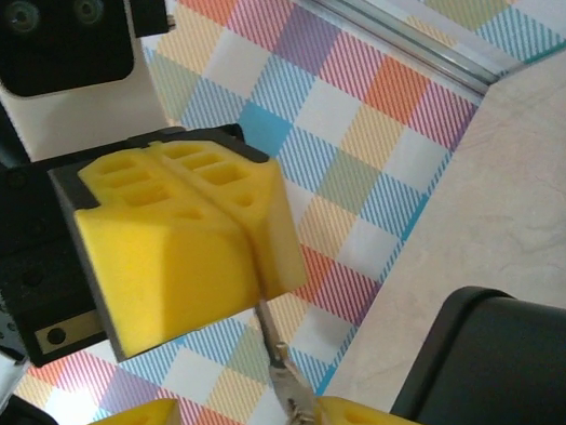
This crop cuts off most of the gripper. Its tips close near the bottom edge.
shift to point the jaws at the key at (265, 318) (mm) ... right: 4, up: 26
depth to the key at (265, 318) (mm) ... 82
